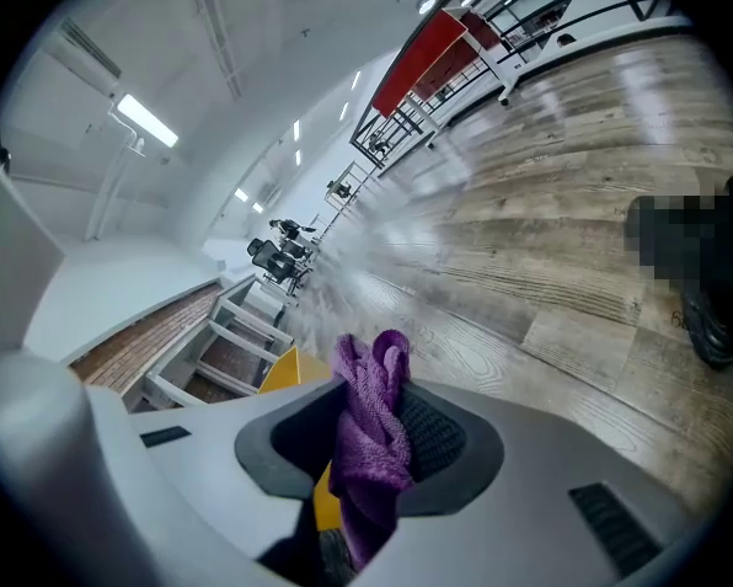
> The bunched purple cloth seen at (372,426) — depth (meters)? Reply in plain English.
It's about 0.09 m away.
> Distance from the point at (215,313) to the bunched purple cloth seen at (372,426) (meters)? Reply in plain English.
I'd say 1.73 m.
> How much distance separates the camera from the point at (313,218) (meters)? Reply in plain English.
4.65 m.
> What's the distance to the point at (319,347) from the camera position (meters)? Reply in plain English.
I'd estimate 1.00 m.
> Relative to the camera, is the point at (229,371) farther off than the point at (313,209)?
no
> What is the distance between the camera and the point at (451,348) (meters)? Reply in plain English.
It's 0.37 m away.
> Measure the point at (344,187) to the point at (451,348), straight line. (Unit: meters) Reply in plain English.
Just about 4.75 m.
